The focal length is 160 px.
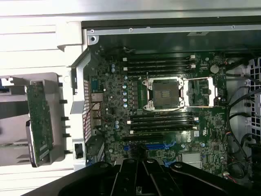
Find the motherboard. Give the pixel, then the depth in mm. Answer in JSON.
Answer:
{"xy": [163, 101], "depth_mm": 359}

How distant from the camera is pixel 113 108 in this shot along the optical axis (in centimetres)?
35.7

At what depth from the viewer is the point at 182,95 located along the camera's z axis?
0.355 m

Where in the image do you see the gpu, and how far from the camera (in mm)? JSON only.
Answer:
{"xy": [39, 122], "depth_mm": 312}

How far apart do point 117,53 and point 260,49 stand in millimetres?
313

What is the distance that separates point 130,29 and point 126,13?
197 mm

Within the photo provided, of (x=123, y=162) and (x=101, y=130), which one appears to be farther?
(x=101, y=130)

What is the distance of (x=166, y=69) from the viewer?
35.7 centimetres

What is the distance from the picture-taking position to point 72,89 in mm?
223

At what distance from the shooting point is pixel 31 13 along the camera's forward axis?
1.204 ft

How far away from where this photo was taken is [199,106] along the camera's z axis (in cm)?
36.1

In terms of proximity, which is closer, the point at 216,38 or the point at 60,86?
the point at 216,38

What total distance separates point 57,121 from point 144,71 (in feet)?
0.762

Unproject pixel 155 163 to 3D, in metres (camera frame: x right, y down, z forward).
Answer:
(0.017, 0.042, 0.106)

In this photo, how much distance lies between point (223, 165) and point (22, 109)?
1.534 ft

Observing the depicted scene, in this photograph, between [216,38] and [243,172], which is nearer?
[216,38]

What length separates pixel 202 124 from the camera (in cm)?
36.6

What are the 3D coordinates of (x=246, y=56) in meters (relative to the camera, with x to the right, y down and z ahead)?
(0.270, -0.102, 0.370)

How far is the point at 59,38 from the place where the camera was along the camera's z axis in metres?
0.207
